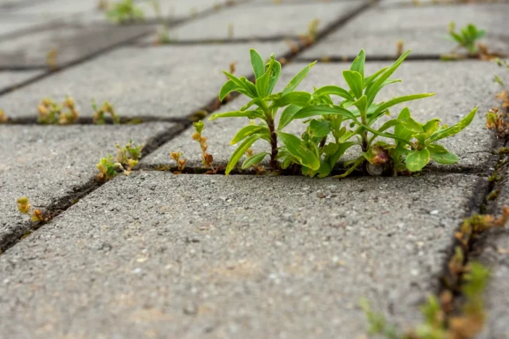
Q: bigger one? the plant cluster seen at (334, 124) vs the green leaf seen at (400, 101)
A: The plant cluster
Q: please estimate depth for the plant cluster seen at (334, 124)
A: 20.7 inches
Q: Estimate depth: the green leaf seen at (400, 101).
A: 19.7 inches
